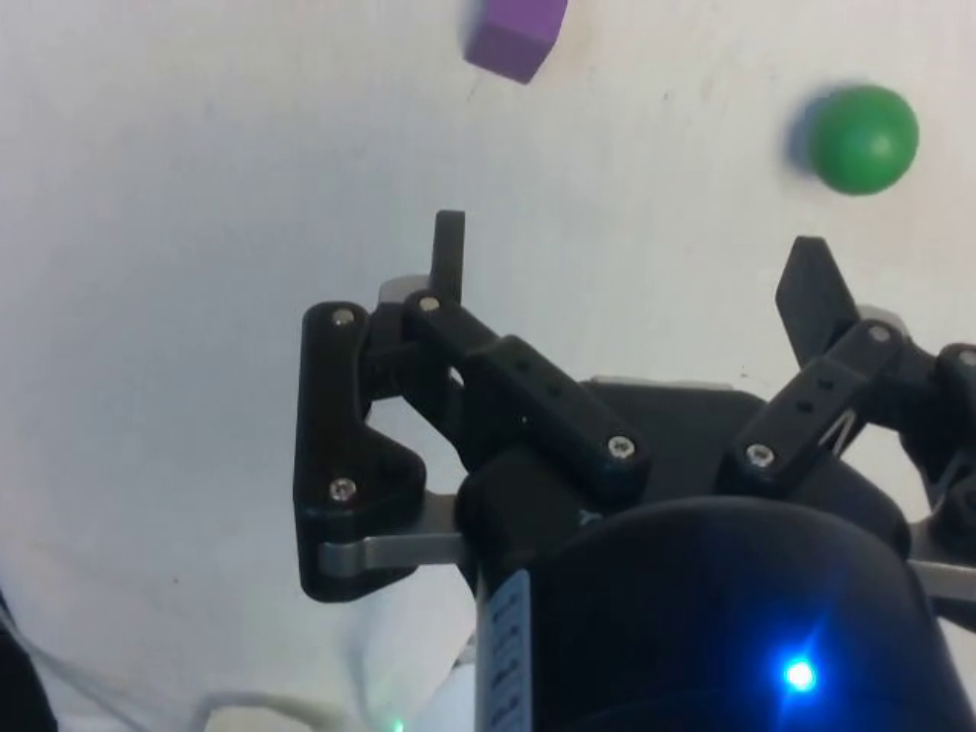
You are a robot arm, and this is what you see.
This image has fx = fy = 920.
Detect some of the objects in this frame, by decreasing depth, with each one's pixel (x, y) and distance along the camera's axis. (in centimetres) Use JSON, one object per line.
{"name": "green ball", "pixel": [863, 139], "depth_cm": 36.7}
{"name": "purple block", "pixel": [513, 38], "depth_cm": 36.1}

